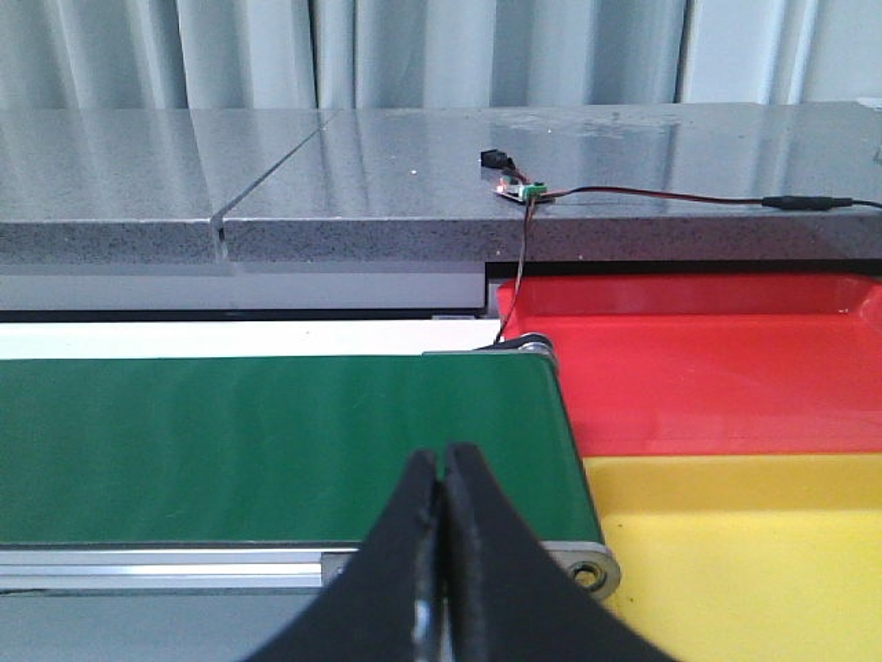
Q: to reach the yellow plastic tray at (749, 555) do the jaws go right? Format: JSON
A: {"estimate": true}
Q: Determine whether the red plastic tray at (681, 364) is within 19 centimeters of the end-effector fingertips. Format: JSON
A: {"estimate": false}
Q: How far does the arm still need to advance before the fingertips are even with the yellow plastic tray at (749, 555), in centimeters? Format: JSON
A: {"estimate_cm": 18.4}
